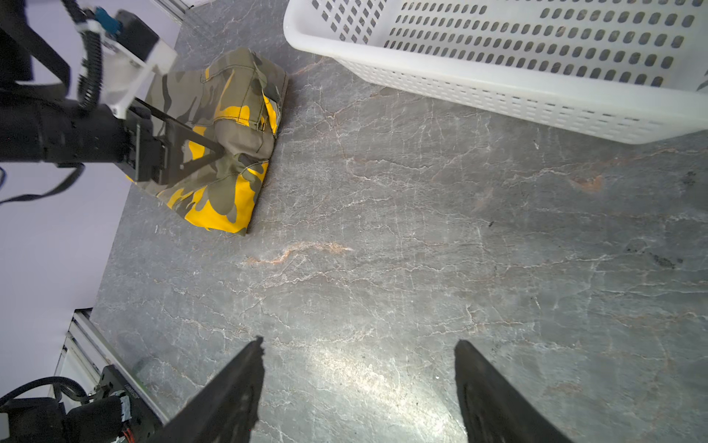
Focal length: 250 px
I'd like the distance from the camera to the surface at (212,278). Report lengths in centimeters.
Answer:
38.3 centimeters
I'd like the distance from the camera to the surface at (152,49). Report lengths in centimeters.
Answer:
24.0 centimeters
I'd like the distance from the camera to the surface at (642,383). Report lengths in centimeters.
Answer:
16.7 centimeters
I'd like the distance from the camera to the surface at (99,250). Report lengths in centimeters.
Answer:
57.5 centimeters
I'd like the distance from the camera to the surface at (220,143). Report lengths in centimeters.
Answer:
33.9 centimeters
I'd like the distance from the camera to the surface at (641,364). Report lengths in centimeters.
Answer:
16.9 centimeters
